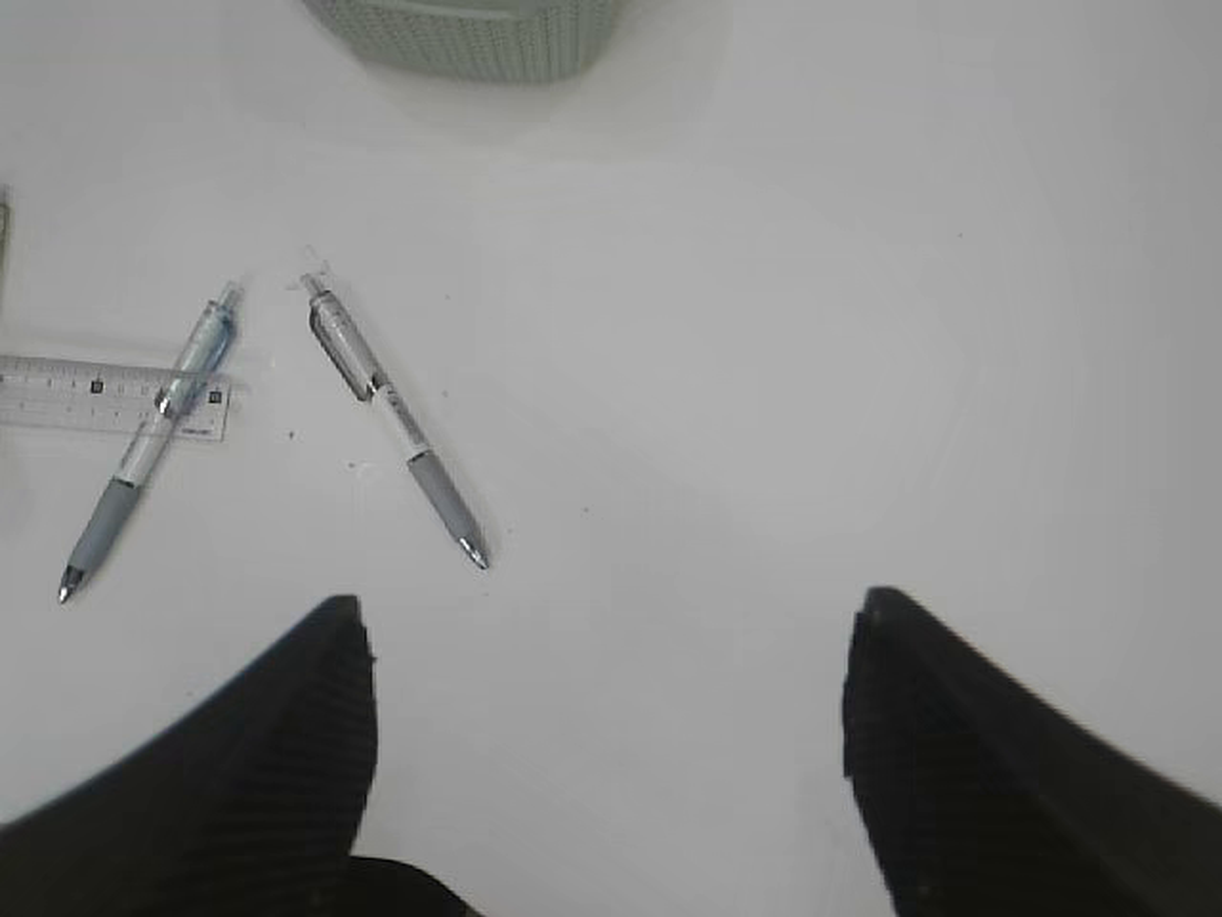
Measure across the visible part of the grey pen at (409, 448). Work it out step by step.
True span ≈ 15.2 cm
Edge pixels: (301, 276), (486, 569)
Span in pixels = √((486 - 301)² + (569 - 276)²) = 347 px
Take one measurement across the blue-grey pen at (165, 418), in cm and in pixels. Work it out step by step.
True span ≈ 15.0 cm
Edge pixels: (60, 603), (239, 289)
Span in pixels = √((239 - 60)² + (603 - 289)²) = 361 px
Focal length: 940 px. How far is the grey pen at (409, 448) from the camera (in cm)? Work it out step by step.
Depth = focal length · true span / span in pixels = 940 · 15.2 / 347 = 41.2 cm
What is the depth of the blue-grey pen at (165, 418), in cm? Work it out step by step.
Depth = focal length · true span / span in pixels = 940 · 15.0 / 361 = 39.1 cm
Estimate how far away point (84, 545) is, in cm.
39.1
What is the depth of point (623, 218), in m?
0.420
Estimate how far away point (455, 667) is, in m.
0.395
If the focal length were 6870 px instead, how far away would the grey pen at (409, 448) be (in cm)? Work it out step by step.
Depth = focal length · true span / span in pixels = 6870 · 15.2 / 347 = 300.9 cm
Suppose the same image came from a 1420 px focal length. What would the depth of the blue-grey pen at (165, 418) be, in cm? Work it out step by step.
Depth = focal length · true span / span in pixels = 1420 · 15.0 / 361 = 59.0 cm
